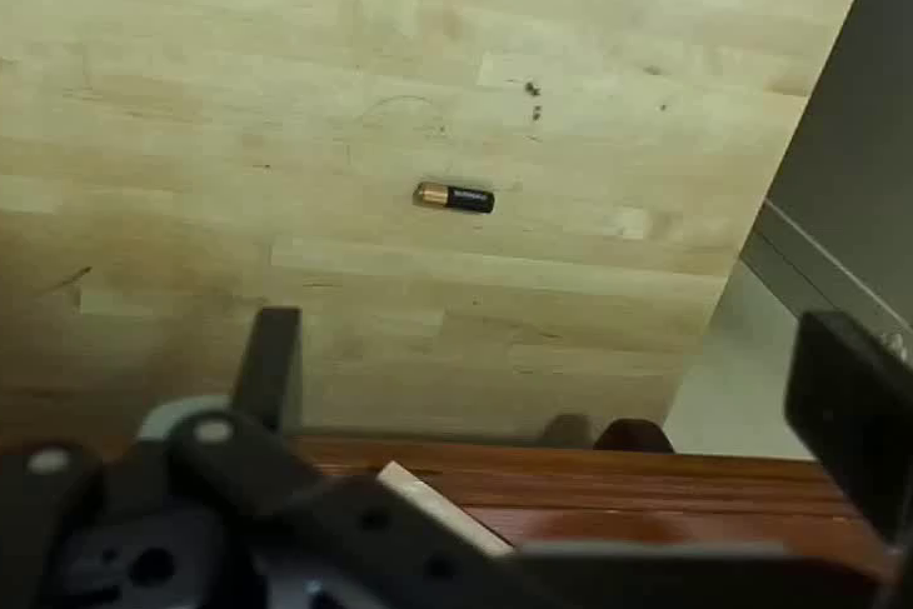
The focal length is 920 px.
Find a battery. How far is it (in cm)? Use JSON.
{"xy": [454, 195], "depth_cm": 59.0}
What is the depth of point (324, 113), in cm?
55.0
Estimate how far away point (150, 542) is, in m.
0.113
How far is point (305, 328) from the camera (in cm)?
62.9
